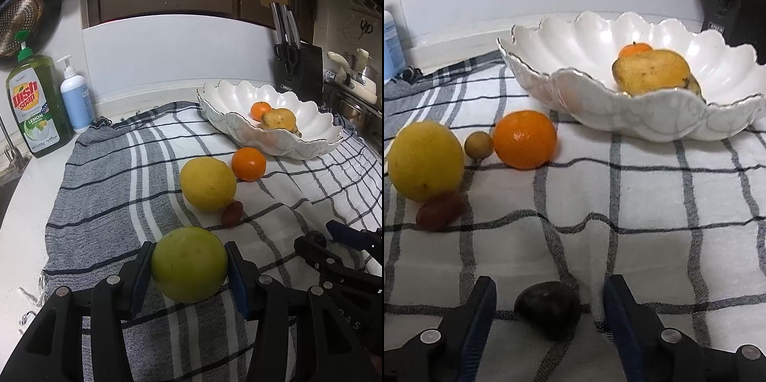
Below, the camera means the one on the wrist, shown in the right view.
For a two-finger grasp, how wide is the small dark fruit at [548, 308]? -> Best guess: 2.9 cm.
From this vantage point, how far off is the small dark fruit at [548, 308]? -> Looks like 11.7 cm.
